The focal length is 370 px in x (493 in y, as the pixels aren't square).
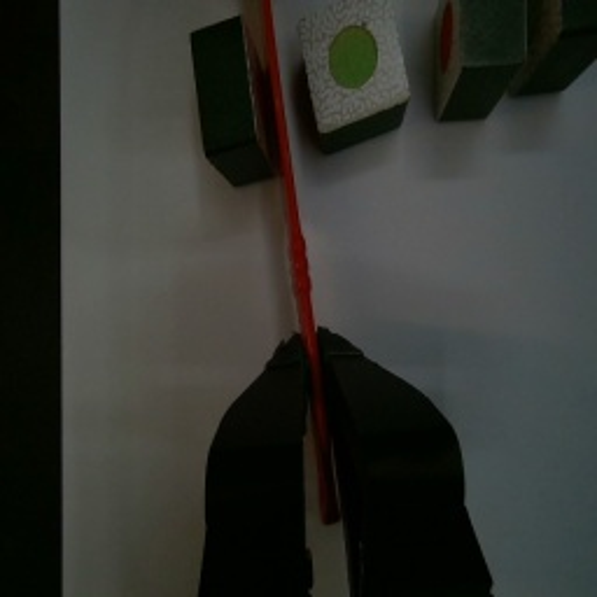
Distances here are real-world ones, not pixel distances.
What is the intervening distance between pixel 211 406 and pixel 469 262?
11.3 centimetres

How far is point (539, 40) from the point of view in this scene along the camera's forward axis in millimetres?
120

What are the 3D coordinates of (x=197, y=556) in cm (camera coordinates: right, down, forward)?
(-4.4, 8.1, 15.3)

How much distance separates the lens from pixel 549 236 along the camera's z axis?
0.452ft

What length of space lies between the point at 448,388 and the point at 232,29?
123 millimetres

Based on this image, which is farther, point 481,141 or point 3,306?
point 3,306

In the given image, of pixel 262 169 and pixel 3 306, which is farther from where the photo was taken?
pixel 3 306

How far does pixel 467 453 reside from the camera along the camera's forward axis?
141 mm

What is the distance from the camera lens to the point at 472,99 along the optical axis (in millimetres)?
127

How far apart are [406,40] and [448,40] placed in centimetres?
2.6

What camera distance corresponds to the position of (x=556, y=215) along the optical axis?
137 millimetres

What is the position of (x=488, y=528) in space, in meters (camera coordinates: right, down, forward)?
(0.073, 0.067, 0.140)

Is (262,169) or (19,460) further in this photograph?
(19,460)

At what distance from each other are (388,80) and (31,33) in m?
0.158

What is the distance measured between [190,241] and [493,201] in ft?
0.400

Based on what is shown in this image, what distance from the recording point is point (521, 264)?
139 mm

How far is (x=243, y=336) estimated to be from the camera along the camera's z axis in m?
0.151

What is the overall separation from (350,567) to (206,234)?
0.350 feet

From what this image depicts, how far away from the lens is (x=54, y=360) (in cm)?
16.0

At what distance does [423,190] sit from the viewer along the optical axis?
143mm

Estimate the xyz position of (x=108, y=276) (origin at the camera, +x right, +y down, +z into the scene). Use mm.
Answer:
(-84, -7, 157)
